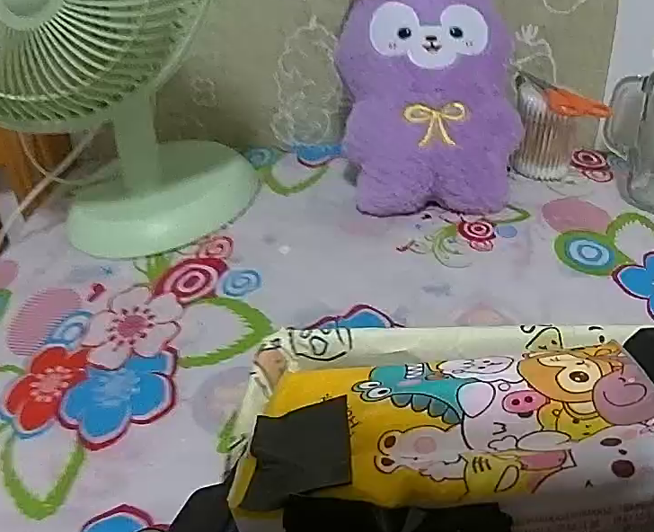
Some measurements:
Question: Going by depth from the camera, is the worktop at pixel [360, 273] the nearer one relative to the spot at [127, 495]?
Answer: no

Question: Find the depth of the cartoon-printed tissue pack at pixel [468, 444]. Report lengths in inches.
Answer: It's 3.3 inches away.

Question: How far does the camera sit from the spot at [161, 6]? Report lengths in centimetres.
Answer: Close to 28.5 centimetres.

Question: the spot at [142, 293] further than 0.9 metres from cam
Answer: no

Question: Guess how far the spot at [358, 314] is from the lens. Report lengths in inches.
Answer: Around 12.9 inches.

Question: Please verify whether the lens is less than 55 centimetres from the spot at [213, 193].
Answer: yes

